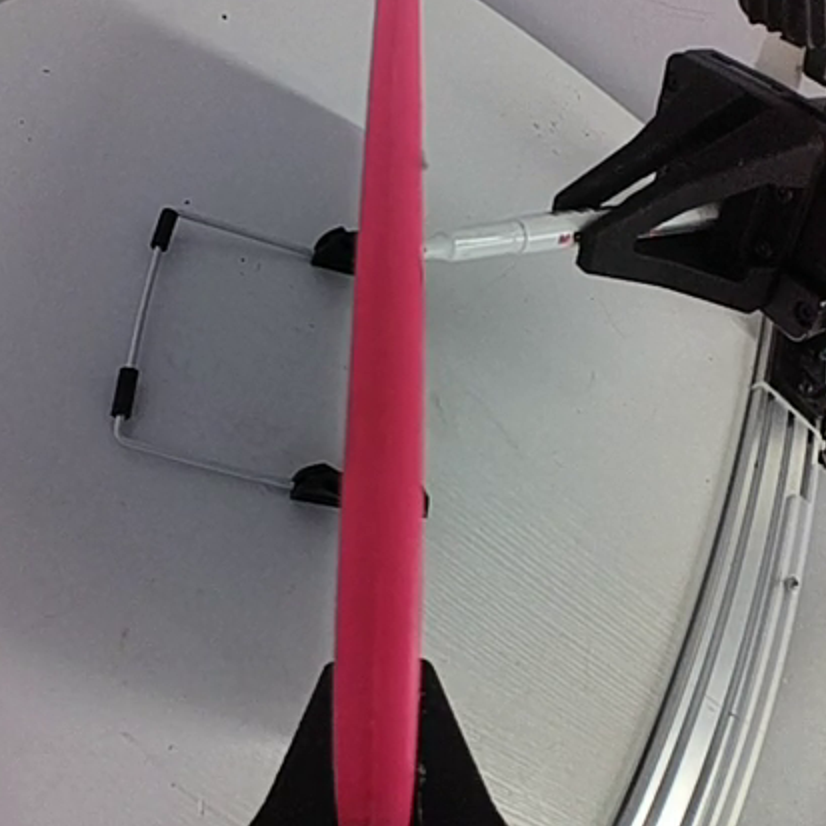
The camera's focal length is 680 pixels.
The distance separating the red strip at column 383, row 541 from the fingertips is 55 millimetres.
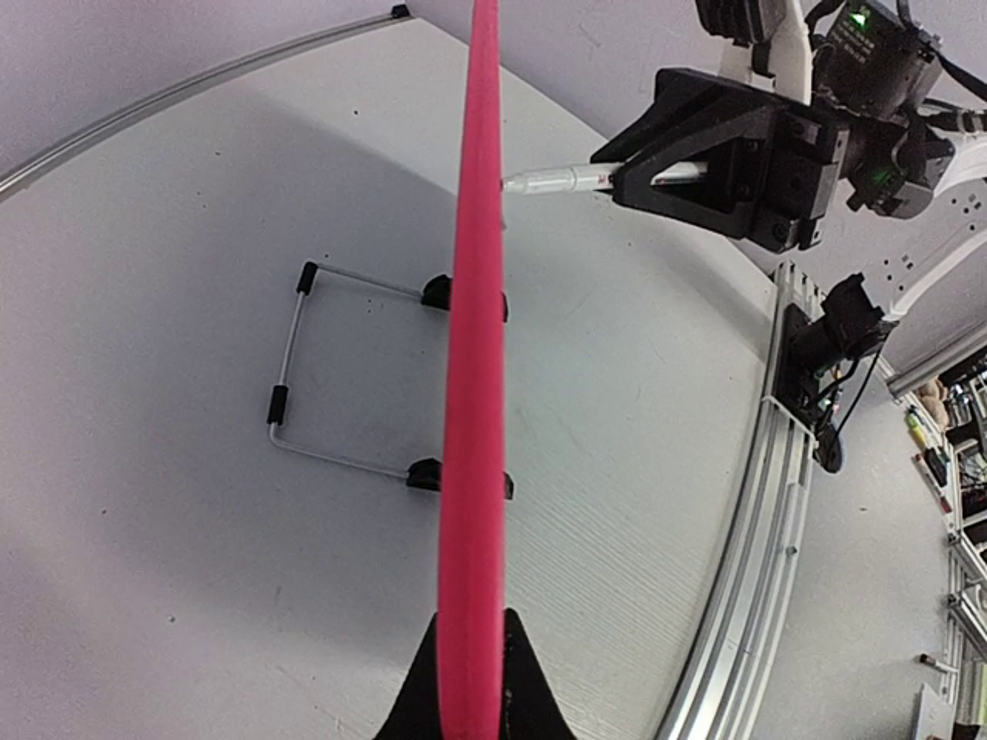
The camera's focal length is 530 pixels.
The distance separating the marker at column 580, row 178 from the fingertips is 149 millimetres.
